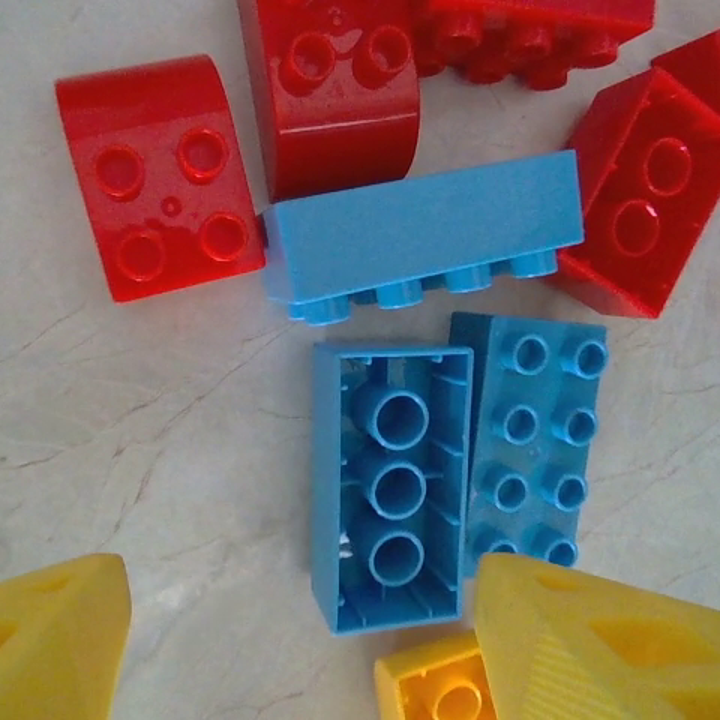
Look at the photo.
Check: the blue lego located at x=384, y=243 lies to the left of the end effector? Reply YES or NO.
NO.

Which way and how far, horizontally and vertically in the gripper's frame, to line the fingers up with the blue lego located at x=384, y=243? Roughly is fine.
Right by 0.02 m, up by 0.04 m.

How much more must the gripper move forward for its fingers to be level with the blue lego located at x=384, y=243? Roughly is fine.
0.04 m.

